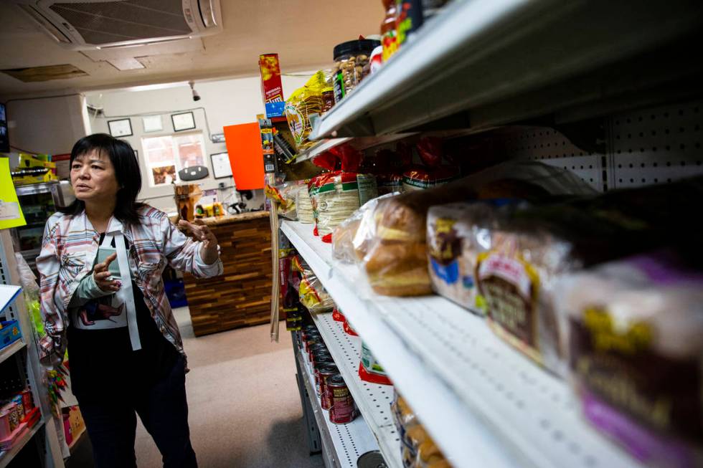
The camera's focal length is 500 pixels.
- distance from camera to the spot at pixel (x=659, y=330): 0.4 meters
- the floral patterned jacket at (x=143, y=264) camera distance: 1.3 meters
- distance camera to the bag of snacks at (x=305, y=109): 1.3 meters
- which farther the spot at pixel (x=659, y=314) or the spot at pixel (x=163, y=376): the spot at pixel (x=163, y=376)
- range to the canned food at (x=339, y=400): 1.3 meters
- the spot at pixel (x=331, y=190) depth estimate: 1.1 meters
